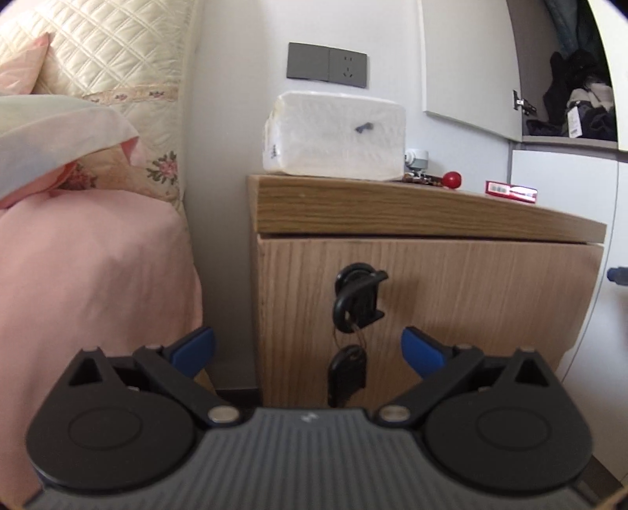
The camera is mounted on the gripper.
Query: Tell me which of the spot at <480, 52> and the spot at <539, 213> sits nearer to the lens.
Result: the spot at <539, 213>
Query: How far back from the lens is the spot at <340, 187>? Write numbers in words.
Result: thirteen centimetres
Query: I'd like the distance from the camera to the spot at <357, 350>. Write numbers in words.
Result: thirteen centimetres
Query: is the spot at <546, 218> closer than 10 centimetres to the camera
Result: nope
